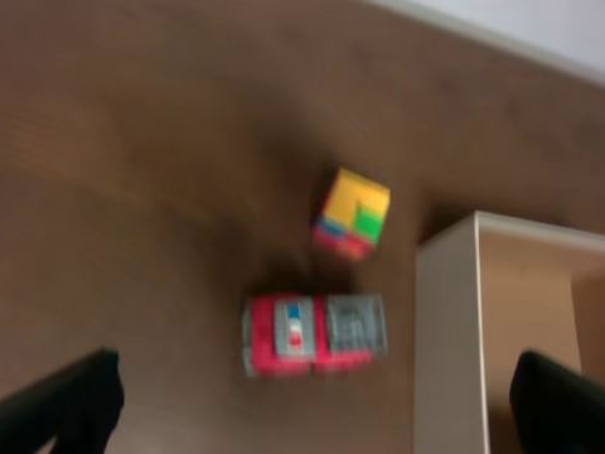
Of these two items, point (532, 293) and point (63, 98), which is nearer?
point (63, 98)

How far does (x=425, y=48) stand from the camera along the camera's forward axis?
0.498 meters

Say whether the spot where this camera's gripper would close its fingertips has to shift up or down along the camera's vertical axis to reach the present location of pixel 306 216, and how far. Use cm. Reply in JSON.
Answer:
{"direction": "up", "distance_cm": 4.4}

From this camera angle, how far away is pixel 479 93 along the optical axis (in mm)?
492

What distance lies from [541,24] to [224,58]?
39.8 centimetres

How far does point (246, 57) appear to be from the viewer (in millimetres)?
438

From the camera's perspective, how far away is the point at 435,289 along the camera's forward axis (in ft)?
1.152

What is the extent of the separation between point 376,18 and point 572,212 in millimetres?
327

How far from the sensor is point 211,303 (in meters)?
0.348

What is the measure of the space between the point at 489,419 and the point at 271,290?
0.228 m

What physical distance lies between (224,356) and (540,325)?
31.0cm

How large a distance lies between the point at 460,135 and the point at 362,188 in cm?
18.3

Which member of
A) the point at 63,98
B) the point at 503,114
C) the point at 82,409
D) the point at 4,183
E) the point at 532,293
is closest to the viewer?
the point at 82,409

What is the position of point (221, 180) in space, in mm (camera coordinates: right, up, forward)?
(-76, 43, 386)

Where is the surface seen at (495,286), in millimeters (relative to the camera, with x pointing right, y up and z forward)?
(195, -61, 408)

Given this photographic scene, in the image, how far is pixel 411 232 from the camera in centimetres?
41.0

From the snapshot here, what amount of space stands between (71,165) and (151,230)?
3.62 inches

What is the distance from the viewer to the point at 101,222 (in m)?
0.351

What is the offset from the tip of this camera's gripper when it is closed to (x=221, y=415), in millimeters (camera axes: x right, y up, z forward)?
(-65, -114, 226)

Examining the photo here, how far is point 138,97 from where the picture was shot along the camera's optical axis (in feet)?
1.300

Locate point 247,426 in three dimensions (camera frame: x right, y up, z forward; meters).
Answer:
(-0.043, -0.158, 0.322)

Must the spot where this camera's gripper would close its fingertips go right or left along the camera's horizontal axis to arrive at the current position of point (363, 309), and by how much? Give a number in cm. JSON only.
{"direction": "right", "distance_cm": 4.3}

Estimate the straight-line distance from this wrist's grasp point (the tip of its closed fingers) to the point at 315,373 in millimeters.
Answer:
267

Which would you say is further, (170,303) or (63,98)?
(63,98)

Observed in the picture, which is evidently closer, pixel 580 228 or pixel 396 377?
pixel 396 377

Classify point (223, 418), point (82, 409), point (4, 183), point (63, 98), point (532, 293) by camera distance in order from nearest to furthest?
point (82, 409) < point (223, 418) < point (4, 183) < point (63, 98) < point (532, 293)

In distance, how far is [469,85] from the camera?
0.493 meters
